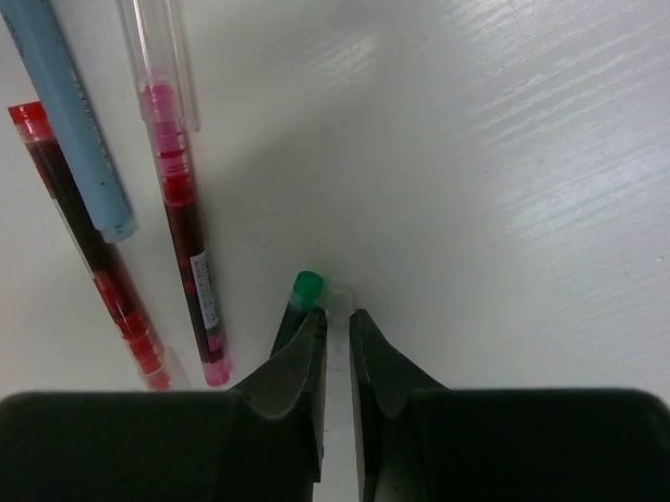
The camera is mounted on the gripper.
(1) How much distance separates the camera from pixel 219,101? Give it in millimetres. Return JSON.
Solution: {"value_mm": 124}
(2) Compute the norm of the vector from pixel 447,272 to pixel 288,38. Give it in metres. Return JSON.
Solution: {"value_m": 0.085}
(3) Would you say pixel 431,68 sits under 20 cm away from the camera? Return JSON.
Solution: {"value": true}
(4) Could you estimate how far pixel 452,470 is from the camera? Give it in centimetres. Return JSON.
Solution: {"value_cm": 3.2}
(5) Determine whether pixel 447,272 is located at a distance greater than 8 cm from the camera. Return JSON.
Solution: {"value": true}
